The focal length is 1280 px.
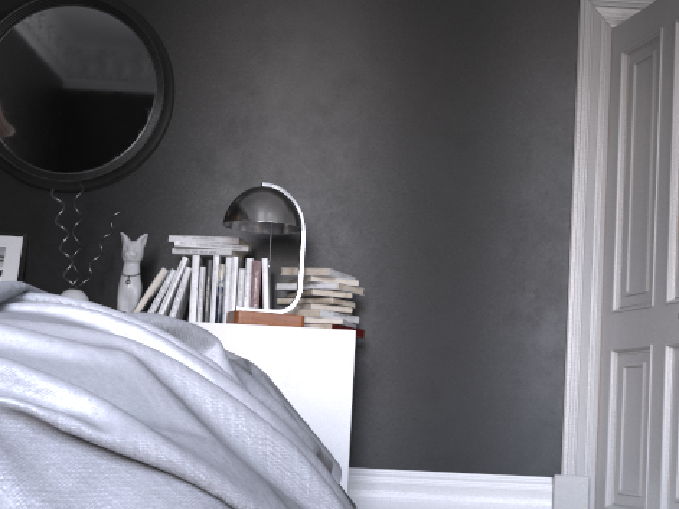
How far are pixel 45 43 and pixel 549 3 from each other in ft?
7.50

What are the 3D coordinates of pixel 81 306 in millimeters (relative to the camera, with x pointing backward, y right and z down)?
(-2169, -432, 88)

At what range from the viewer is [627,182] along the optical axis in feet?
18.4

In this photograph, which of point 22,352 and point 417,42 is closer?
point 22,352

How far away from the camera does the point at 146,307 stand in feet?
17.7

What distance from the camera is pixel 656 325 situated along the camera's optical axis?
5171mm

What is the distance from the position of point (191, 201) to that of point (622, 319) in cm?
198

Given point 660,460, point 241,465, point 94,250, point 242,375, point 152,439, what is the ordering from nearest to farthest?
point 152,439 → point 241,465 → point 242,375 → point 660,460 → point 94,250

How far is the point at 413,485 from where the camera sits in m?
5.57

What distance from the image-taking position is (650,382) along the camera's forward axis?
204 inches

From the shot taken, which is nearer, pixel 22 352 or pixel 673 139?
pixel 22 352

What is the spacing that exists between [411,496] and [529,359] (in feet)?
2.64

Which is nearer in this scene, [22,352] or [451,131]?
[22,352]

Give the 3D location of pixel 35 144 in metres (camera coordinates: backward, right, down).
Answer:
(-5.79, -1.35, -0.48)

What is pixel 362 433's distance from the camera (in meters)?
5.62

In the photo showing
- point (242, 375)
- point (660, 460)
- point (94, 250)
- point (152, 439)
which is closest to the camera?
point (152, 439)

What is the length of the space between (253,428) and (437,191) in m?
3.90

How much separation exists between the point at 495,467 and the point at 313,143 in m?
1.66

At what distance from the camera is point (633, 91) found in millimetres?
5605

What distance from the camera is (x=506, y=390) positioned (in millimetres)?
5642

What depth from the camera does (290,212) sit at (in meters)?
5.11

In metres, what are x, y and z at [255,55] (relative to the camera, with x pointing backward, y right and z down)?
(-5.86, -0.37, -0.90)

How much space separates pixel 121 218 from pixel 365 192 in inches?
43.0
